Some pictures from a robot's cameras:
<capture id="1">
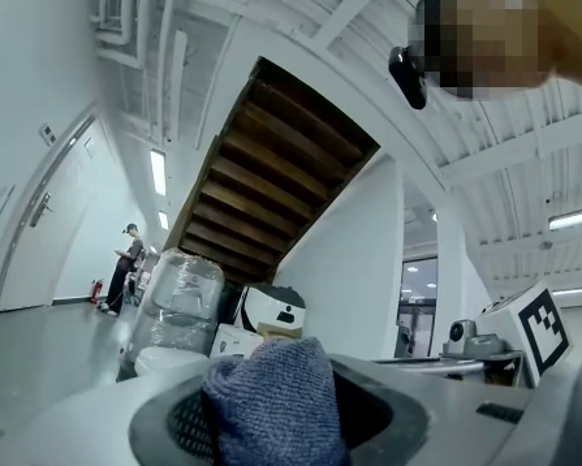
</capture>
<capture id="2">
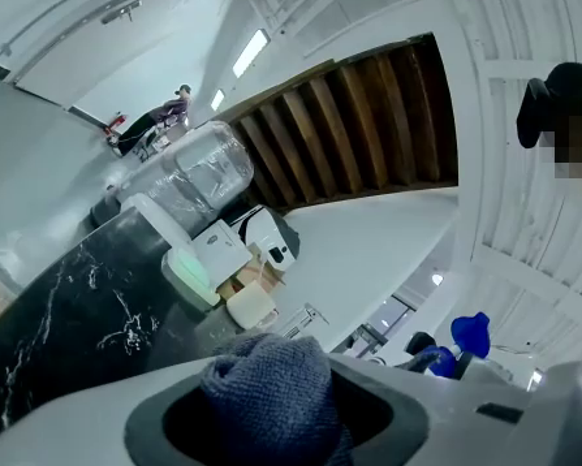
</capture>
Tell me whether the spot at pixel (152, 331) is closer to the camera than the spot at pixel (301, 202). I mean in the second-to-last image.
Yes

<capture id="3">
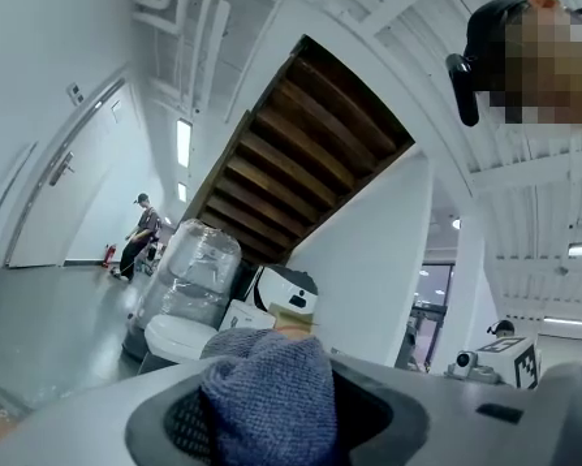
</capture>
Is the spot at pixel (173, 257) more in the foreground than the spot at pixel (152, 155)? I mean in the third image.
Yes

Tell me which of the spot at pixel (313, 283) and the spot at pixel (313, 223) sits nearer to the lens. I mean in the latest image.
spot at pixel (313, 283)

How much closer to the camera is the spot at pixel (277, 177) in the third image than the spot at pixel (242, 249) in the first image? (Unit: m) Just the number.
0.30

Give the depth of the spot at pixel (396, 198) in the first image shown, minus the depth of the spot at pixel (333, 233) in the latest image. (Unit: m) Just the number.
-0.63

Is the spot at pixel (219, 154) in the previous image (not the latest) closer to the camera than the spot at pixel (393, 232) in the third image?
Yes

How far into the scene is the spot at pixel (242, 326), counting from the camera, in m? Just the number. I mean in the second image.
0.40

